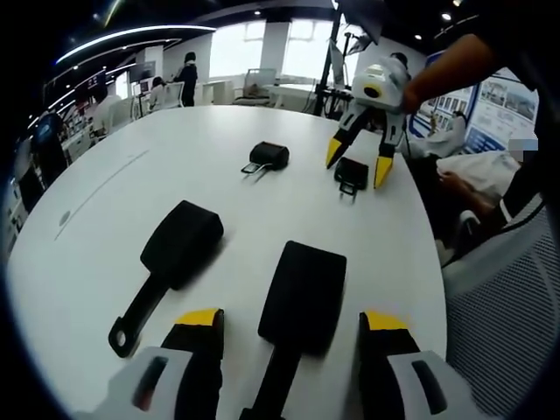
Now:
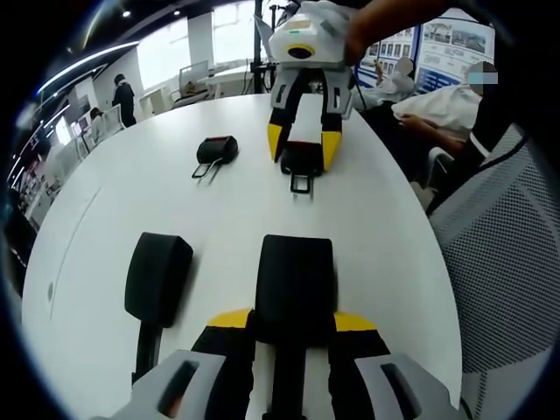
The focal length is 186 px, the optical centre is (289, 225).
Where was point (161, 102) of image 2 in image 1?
[222, 95]
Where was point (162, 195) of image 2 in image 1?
[208, 177]
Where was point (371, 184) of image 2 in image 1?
[398, 225]
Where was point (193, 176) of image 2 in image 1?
[242, 170]
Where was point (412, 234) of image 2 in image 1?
[423, 279]
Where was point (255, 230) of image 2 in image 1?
[285, 234]
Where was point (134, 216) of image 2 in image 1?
[175, 186]
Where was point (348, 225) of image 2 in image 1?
[368, 254]
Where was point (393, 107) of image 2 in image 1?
[438, 161]
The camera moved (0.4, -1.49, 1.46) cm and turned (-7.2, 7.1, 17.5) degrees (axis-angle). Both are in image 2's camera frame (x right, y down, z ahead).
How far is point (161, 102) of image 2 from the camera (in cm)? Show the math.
Same point in image 1: (222, 95)
Lens distortion: too large to triangulate
Estimated depth: about 253.9 cm
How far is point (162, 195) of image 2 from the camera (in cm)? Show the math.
Same point in image 1: (208, 177)
Lens distortion: too large to triangulate
Estimated depth: about 20.2 cm
